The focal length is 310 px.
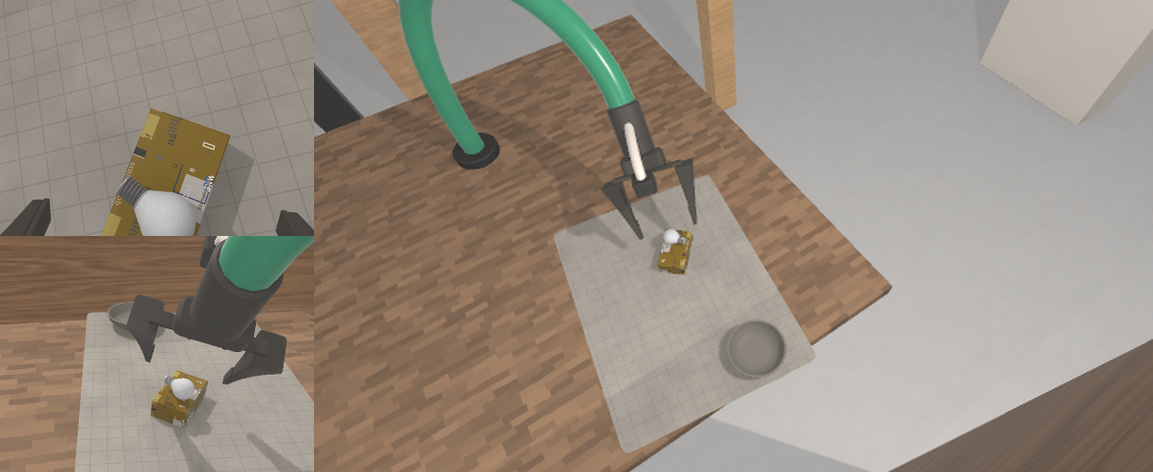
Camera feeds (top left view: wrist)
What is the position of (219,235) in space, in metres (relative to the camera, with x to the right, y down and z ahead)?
(0.036, 0.068, 0.180)

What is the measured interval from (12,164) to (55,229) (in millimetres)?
53

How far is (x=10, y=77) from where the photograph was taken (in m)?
0.22

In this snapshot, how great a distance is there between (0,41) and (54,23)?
1.72 inches

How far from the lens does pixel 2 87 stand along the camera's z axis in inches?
8.59

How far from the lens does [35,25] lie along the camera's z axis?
0.23 m

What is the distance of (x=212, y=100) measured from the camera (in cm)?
19.7

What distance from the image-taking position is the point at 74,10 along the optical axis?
0.735ft

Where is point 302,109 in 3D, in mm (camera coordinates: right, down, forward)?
(89, -5, 189)

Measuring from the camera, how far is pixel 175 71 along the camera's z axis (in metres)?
0.20

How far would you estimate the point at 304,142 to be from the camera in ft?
0.61

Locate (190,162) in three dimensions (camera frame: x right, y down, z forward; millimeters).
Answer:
(18, 24, 164)

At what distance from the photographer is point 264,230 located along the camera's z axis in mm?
178

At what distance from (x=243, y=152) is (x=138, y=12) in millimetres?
121

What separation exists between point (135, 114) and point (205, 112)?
1.79 inches

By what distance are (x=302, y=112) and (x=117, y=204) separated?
12.3cm

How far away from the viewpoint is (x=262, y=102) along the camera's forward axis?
0.632ft

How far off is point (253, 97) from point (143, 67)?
0.07 meters
